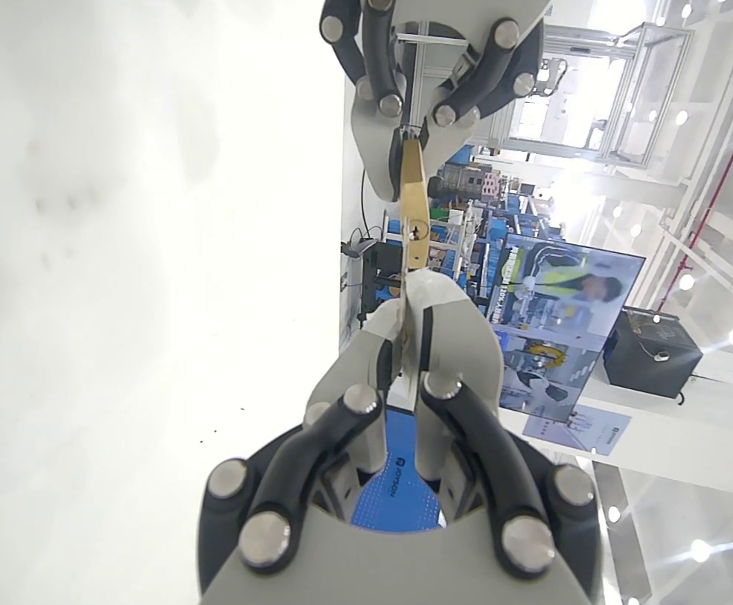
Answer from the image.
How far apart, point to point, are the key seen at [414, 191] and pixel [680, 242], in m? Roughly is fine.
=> 5.1 m.
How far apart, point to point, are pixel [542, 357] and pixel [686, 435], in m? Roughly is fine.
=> 1.3 m.
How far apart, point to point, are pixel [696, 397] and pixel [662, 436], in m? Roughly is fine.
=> 0.4 m.
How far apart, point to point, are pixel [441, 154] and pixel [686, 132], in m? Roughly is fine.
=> 5.6 m.
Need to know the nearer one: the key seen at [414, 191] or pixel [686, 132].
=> The key seen at [414, 191].
